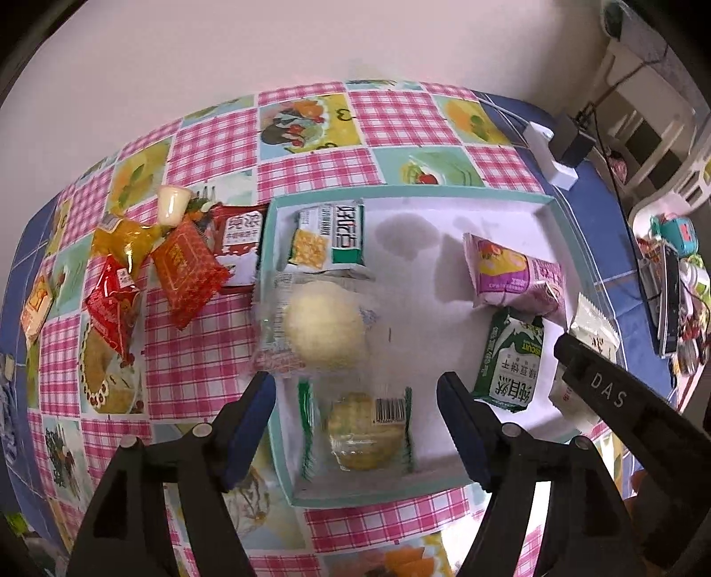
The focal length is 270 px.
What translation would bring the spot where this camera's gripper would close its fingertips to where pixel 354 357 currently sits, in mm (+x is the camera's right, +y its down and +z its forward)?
(1, -4, 30)

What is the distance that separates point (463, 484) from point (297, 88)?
1.575 feet

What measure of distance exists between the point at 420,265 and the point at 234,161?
23.5 cm

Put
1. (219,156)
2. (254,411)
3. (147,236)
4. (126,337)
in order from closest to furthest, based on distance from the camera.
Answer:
(254,411) → (126,337) → (147,236) → (219,156)

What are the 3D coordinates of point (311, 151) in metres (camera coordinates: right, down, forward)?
(-0.047, -0.170, 0.266)

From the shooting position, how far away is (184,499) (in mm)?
40

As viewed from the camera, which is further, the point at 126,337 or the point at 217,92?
the point at 217,92

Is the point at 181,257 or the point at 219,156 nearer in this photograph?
the point at 181,257

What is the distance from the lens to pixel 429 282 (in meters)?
0.21

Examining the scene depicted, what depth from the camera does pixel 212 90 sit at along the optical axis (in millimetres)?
269

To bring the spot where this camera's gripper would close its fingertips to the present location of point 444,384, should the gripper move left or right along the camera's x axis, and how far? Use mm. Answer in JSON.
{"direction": "right", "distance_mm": 38}

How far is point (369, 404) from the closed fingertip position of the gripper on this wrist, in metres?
0.04

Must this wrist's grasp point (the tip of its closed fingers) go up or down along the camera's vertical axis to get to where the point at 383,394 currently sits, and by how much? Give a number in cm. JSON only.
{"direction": "down", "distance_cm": 2.7}

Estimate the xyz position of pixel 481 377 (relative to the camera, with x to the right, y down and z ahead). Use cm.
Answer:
(9.4, 5.3, 18.1)

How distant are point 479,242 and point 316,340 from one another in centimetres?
14.8

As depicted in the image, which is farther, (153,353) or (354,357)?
(153,353)

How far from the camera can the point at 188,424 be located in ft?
0.57

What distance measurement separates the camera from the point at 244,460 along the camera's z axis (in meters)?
0.07

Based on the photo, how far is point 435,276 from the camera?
0.22 meters

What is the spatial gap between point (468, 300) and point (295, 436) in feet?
0.56

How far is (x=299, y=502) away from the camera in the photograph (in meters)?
0.14

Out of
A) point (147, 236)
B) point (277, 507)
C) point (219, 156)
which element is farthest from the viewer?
point (219, 156)

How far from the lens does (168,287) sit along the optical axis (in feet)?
0.60

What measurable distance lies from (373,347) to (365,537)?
0.15 m

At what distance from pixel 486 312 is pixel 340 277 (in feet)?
0.41

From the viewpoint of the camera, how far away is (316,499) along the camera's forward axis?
0.475 feet

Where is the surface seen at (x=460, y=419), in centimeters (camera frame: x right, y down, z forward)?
(3.8, 4.1, 8.6)
